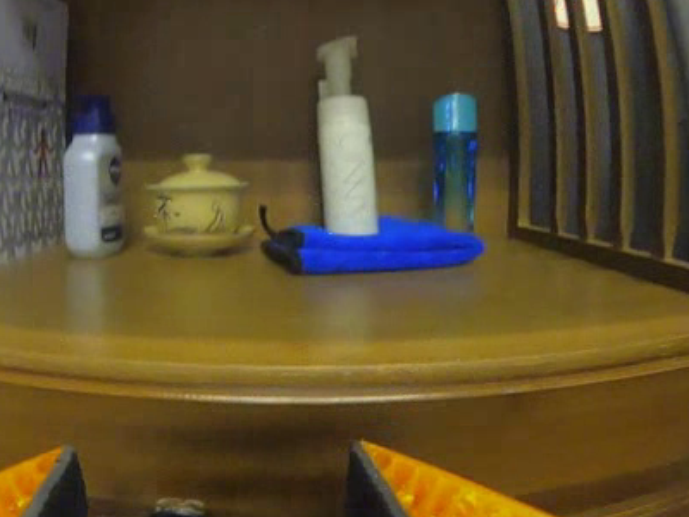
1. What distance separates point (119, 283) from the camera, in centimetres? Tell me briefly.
The z-distance from the camera to point (119, 283) is 31.1 cm.
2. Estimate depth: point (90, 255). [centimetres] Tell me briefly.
In this image, the depth of point (90, 255) is roughly 37.9 cm.
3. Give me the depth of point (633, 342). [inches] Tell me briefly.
In this image, the depth of point (633, 342) is roughly 8.7 in.
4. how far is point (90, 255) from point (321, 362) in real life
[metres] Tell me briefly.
As the crow flies, point (321, 362) to point (90, 255) is 0.250 m.
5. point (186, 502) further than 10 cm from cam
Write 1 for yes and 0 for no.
1
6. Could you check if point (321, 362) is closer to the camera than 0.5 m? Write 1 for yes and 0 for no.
1
